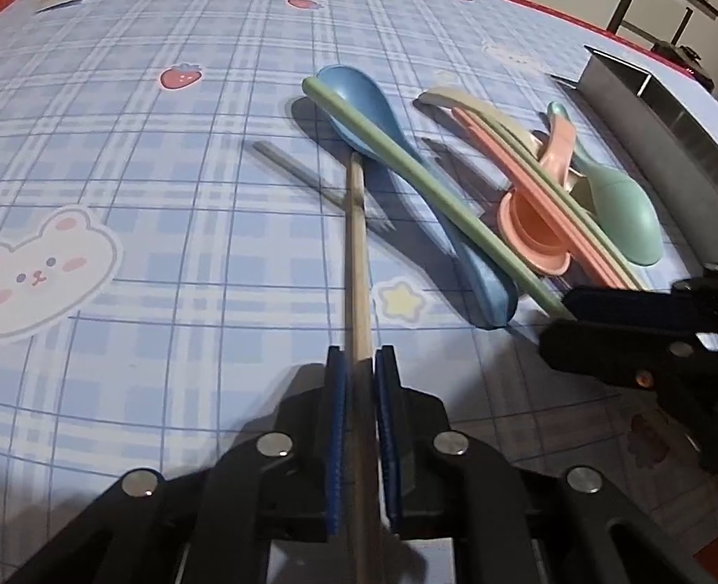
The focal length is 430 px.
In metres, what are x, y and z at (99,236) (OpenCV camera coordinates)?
(-0.097, -0.019, 0.140)

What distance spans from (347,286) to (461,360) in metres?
0.05

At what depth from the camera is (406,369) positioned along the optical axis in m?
0.14

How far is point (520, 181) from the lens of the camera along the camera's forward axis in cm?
17.5

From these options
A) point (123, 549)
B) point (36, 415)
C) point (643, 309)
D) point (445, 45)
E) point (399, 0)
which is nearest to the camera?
point (123, 549)

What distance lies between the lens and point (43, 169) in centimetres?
15.2

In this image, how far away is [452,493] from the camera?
72 mm

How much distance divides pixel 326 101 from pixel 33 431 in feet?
0.52

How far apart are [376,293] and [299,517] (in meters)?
0.09

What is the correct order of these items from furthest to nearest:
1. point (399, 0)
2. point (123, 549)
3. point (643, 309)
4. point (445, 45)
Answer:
1. point (399, 0)
2. point (445, 45)
3. point (643, 309)
4. point (123, 549)

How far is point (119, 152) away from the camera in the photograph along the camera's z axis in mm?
166

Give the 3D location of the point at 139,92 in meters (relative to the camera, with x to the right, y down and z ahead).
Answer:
(-0.119, -0.105, 0.193)

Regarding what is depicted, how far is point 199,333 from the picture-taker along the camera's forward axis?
0.427ft

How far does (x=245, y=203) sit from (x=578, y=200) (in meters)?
0.16

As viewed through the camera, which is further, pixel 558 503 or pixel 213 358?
pixel 213 358

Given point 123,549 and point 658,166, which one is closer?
point 123,549

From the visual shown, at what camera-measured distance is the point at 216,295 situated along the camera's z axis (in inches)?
5.46

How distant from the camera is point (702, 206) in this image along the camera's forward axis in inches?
8.02

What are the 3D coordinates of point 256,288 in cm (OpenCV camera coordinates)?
(-3.5, -0.1, 14.4)

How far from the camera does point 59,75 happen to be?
192 mm

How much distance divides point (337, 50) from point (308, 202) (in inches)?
5.95

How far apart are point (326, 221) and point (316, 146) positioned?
0.157ft

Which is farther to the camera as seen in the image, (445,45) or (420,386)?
(445,45)
